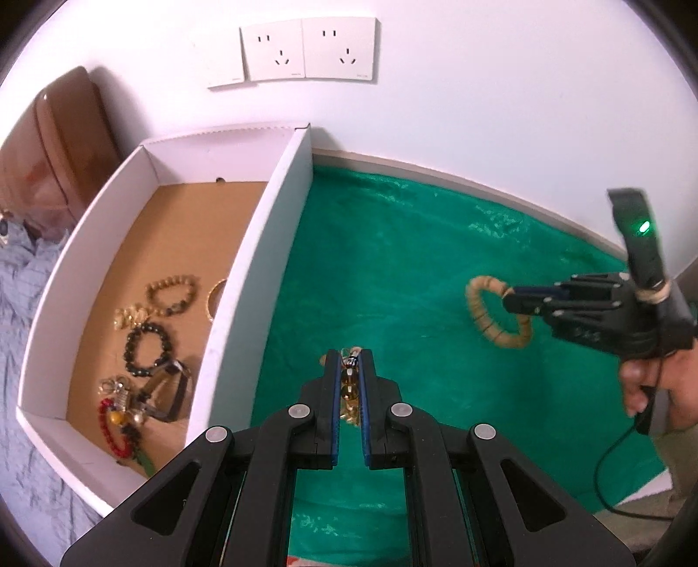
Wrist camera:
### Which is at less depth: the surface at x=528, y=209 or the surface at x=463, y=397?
surface at x=463, y=397

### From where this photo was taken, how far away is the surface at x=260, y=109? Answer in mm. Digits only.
310

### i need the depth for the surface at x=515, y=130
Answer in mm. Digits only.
258

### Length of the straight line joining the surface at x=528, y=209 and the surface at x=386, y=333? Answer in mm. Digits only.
306

